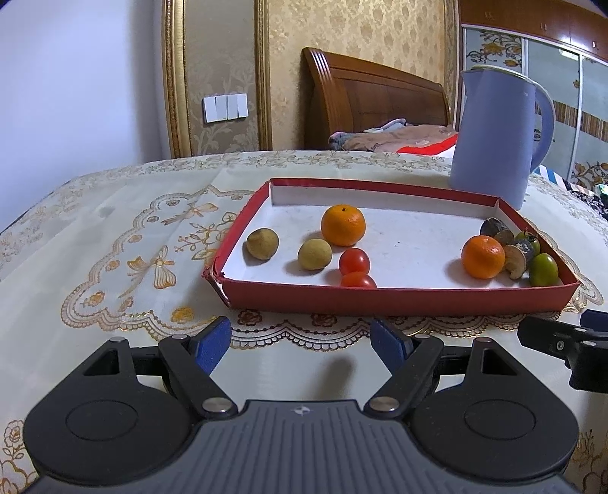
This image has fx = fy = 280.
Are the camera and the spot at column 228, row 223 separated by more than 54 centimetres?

No

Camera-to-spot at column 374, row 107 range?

133.2 centimetres

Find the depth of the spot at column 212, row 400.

6.1 centimetres

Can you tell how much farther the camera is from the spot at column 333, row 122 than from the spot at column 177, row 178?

64.9 centimetres

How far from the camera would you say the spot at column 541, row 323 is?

12.8 centimetres

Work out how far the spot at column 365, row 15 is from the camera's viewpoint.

116.2 centimetres

